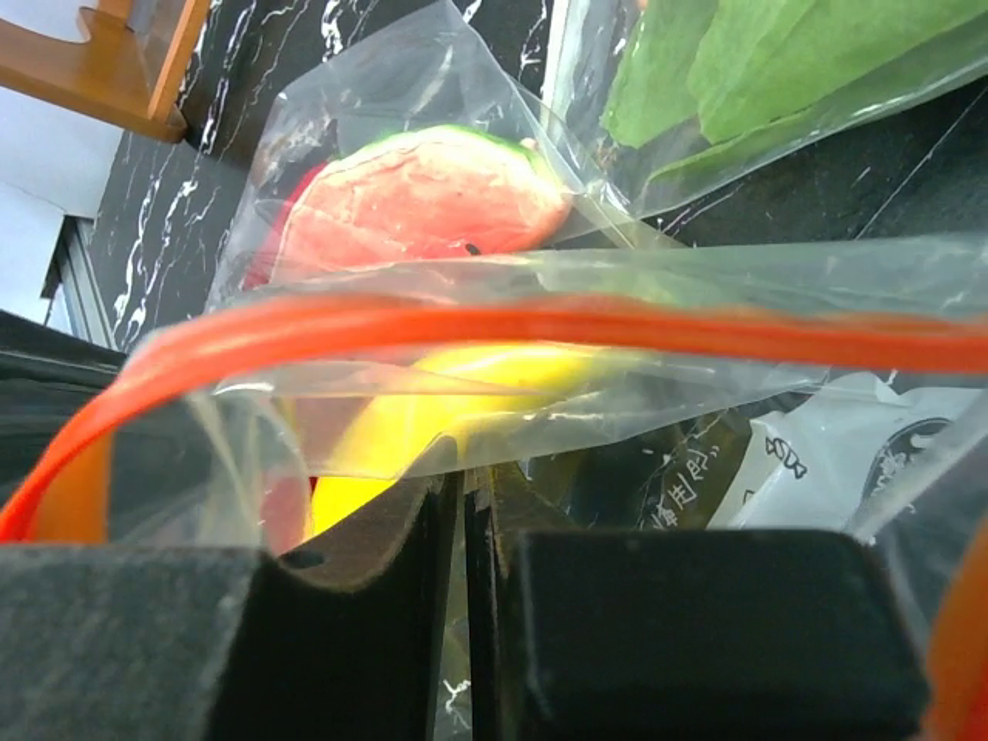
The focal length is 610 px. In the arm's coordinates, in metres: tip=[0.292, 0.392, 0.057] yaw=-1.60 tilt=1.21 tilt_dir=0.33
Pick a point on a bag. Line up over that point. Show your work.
Bag: at (541, 374)
Spot straight below the gripper: (553, 451)
Offset right in the picture ≈ 0.020 m
Offset up in the picture ≈ 0.017 m
Picture right, in the arm's axes = (cos(yaw), sin(yaw)) = (cos(-1.60), sin(-1.60)) = (-0.029, -1.000)
Picture up, in the arm's axes = (-sin(yaw), cos(yaw)) = (1.000, -0.029)
Move = offset right * picture right + offset up * picture up = 0.020 * (-0.029, -1.000) + 0.017 * (1.000, -0.029) = (0.016, -0.020) m
New position = tip + move = (0.292, 0.392) + (0.016, -0.020) = (0.308, 0.372) m
Distance to move = sqrt(0.016^2 + (-0.020)^2) = 0.026 m
Lined up already (within 0.02 m)? 0.026 >= 0.02, so no
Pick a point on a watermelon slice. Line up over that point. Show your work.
Watermelon slice: at (440, 192)
Spot straight below the gripper: (553, 451)
Offset right in the picture ≈ -0.002 m
Offset up in the picture ≈ 0.066 m
Picture right, in the arm's axes = (cos(yaw), sin(yaw)) = (cos(-1.60), sin(-1.60)) = (-0.029, -1.000)
Picture up, in the arm's axes = (-sin(yaw), cos(yaw)) = (1.000, -0.029)
Move = offset right * picture right + offset up * picture up = -0.002 * (-0.029, -1.000) + 0.066 * (1.000, -0.029) = (0.066, 0.000) m
New position = tip + move = (0.292, 0.392) + (0.066, 0.000) = (0.358, 0.392) m
Distance to move = sqrt(0.066^2 + 0.000^2) = 0.066 m
Lined up already (within 0.02 m)? 0.066 >= 0.02, so no
